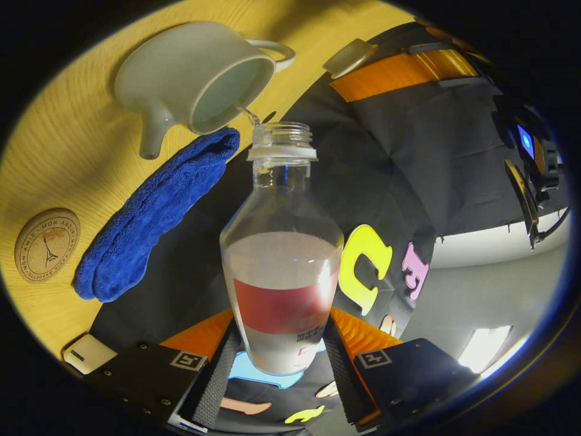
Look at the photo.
In this image, the depth of the surface at 292,267 is roughly 6.8 centimetres.
The depth at the surface at 296,343 is 8.1 centimetres.
The estimated depth of the surface at 384,274 from the camera is 71.7 centimetres.
The surface at 158,309 and the surface at 300,201 differ in depth, and the closer of them is the surface at 300,201.
The estimated distance from the surface at 322,173 to the surface at 292,267 is 59.9 centimetres.
